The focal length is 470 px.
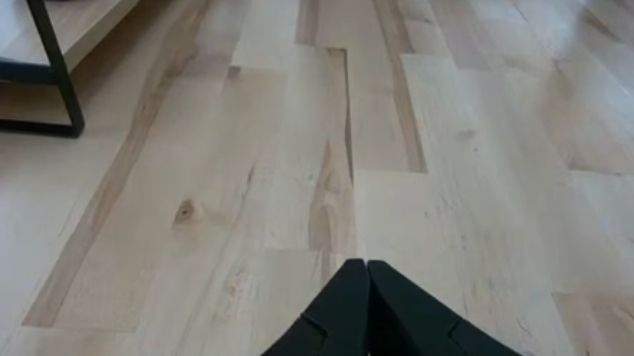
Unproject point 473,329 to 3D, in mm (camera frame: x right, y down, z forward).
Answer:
(24, 23, 70)

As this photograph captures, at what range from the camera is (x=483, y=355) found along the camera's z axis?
0.202 feet

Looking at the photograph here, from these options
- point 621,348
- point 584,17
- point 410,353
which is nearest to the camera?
point 410,353

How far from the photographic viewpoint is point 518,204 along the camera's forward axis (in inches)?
9.92

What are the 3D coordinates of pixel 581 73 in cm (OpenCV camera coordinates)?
(21.8, -8.6, 38.1)

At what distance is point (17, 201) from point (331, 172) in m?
0.158

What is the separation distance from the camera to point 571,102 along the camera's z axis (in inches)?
13.47

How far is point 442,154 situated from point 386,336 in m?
0.215

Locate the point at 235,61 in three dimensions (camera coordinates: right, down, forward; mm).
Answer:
(-61, -88, 355)

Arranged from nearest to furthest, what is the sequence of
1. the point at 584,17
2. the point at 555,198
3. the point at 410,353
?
1. the point at 410,353
2. the point at 555,198
3. the point at 584,17

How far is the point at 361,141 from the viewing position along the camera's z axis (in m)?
0.287

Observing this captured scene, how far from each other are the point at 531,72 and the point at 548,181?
14.1 centimetres

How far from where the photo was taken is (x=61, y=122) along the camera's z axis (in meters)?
0.276

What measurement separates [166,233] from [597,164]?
0.257 meters

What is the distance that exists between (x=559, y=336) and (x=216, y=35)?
32.7cm

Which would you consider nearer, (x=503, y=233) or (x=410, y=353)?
(x=410, y=353)

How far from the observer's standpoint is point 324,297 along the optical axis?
8.3cm

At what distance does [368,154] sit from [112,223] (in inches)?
5.66

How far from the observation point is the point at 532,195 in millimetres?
258

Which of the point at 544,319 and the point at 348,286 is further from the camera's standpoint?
the point at 544,319

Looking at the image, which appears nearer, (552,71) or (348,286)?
(348,286)

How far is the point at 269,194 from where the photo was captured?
244 mm

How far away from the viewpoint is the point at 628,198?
0.859 feet
